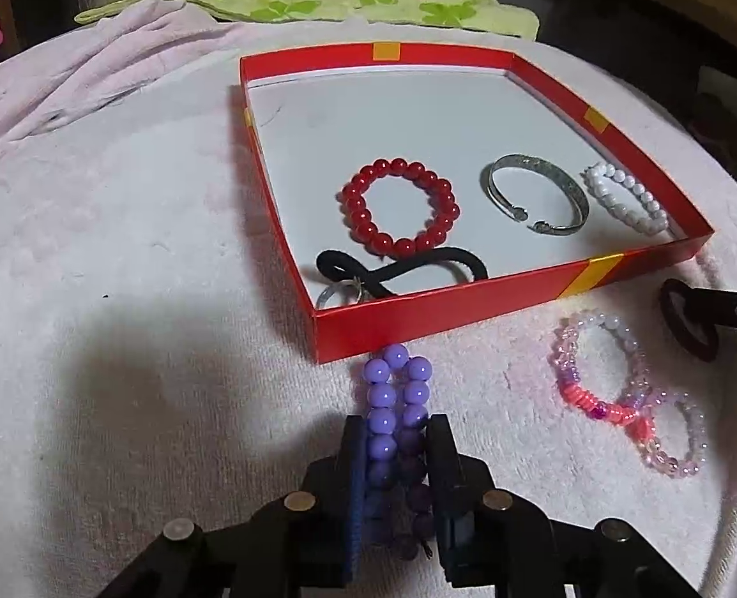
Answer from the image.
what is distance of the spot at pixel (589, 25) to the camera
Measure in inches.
29.5

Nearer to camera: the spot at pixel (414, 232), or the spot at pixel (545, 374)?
spot at pixel (545, 374)

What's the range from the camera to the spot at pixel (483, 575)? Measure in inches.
2.3

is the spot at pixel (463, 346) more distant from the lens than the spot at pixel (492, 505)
Yes

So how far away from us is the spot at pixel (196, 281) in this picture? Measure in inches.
6.6

